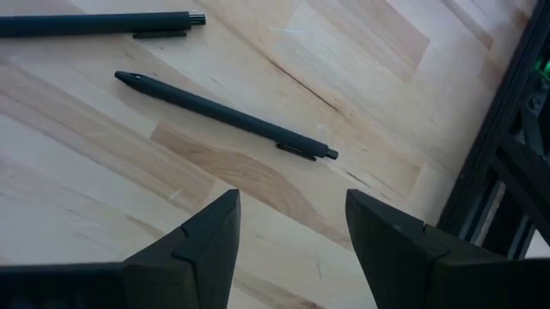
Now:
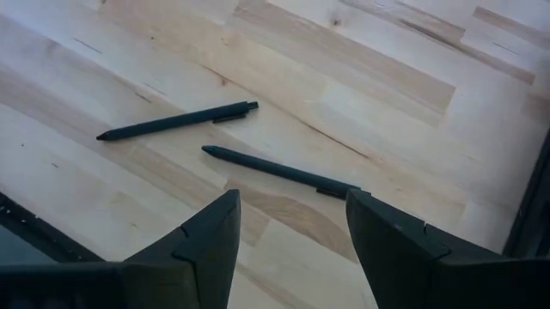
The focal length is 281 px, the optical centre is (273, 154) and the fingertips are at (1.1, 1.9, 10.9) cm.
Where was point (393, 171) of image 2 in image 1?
[361, 128]
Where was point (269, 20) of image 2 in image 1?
out of view
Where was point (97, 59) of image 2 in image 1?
out of view
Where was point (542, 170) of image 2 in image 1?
[486, 136]
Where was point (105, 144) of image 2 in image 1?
out of view
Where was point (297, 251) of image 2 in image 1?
[249, 219]
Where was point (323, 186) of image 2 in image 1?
[285, 141]
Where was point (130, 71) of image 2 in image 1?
out of view
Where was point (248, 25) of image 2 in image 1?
out of view
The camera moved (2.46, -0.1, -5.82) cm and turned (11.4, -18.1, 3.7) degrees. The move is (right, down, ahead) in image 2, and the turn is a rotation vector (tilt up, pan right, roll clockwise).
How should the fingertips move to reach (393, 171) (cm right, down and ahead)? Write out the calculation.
Match in image 1: (361, 128)
Lens distortion: small
With the camera's turn undone = (361, 128) rotated by (-11.4, 18.1, -3.7) degrees = (473, 175)
Parallax in x = 473 − 393 = 80 px
Pixels from centre = 473 − 273 = 200 px
Depth = (focal length × move right − pixels from centre × move ahead) ÷ parallax = (281 × 2.46 − 200 × (-5.82)) ÷ 80 = (691.26 − (-1164)) ÷ 80 = 1855.26 ÷ 80 = 23.2 cm
Right of the camera = (x − centre x) × depth ÷ focal length = (393 − 273) × 23.2 ÷ 281 = 9.9 cm
Down from the camera = (y − centre y) × depth ÷ focal length = (171 − 154) × 23.2 ÷ 281 = 1.4 cm
From the fingertips = (right, down, depth) − fingertips = (9.9, 1.4, 23.2) − (1.1, 1.9, 10.9) = (8.8, -0.5, 12.3) cm
Between the fingers? no
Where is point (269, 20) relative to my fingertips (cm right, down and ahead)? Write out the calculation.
Match in image 1: out of view, so can't triangulate
Estimated depth ≈ 26.3 cm
Right of the camera ≈ -0.4 cm
Down from the camera ≈ -12.7 cm
From the fingertips = (right, down, depth) − fingertips = (-0.4, -12.7, 26.3) − (1.1, 1.9, 10.9) = (-1.5, -14.6, 15.4) cm
Between the fingers? no
